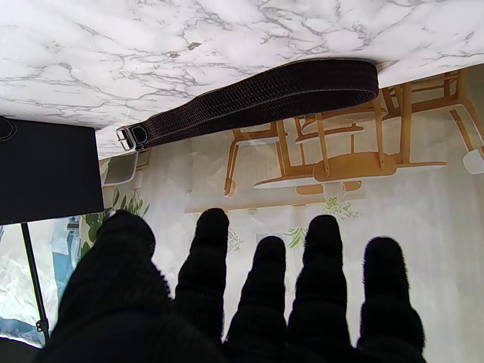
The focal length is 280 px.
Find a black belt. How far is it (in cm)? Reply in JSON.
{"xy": [260, 96], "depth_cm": 31.8}
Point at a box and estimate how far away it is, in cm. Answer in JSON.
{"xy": [34, 172], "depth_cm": 40.2}
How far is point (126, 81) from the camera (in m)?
0.300
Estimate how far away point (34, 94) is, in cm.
30.8
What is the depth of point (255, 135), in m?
0.734
